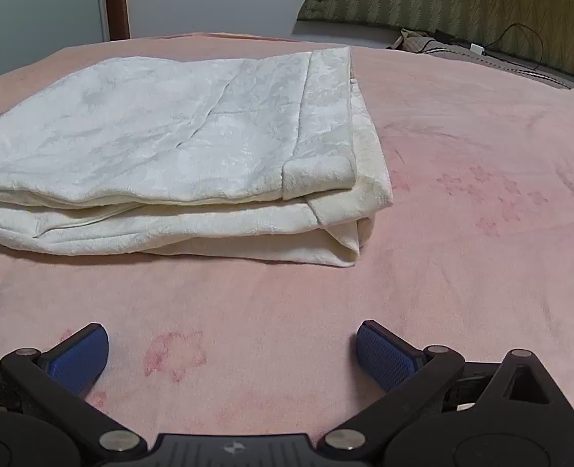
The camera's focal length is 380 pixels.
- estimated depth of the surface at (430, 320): 172 mm.
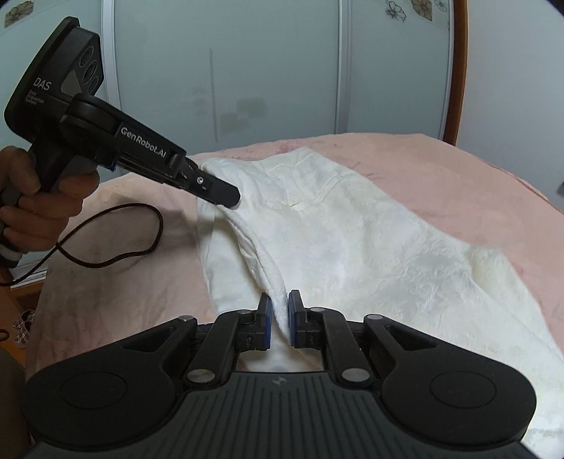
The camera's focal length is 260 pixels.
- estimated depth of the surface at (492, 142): 986 mm.
